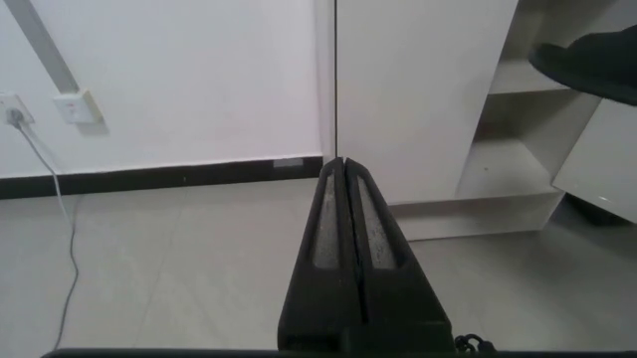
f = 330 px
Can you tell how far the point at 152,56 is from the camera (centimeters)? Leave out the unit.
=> 59.7
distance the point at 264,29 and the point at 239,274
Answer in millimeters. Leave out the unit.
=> 458
